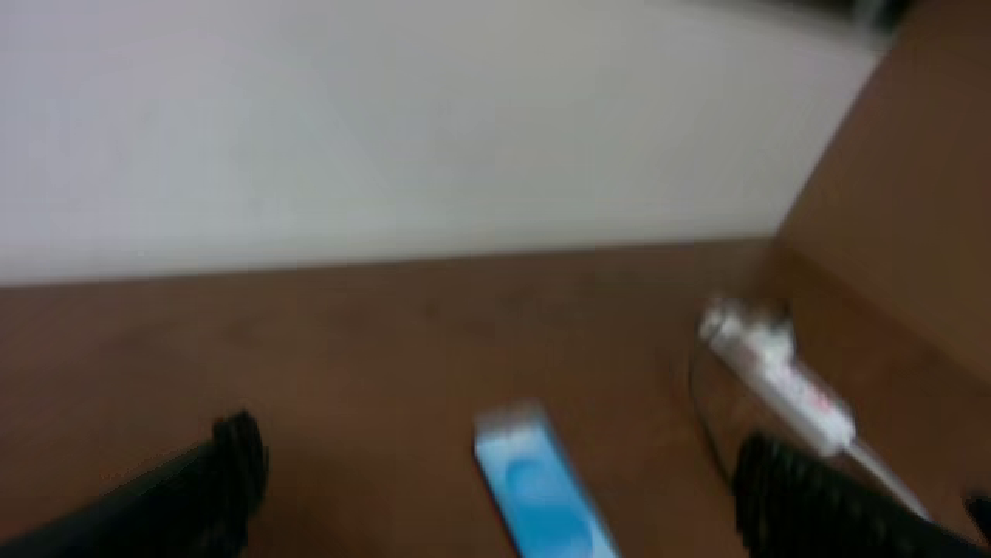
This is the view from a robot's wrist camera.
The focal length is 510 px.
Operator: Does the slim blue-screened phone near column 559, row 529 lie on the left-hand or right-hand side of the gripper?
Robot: Right
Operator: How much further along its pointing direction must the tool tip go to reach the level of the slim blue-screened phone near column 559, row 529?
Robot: 20.0 centimeters
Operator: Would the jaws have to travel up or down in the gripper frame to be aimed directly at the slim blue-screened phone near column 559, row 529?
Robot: Down
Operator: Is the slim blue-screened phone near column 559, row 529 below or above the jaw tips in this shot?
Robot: Below
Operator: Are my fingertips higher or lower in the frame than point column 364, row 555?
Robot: Higher
